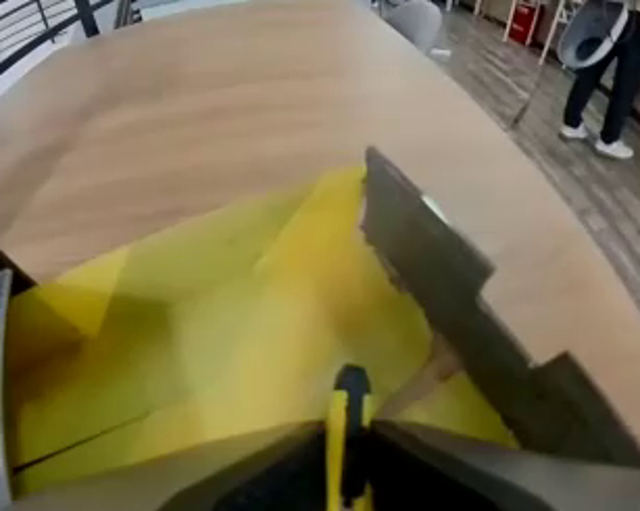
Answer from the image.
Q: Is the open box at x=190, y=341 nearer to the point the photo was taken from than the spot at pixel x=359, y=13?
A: yep
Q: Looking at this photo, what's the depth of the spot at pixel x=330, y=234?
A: 6.8 inches
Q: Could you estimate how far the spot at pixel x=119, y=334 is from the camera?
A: 5.7 inches
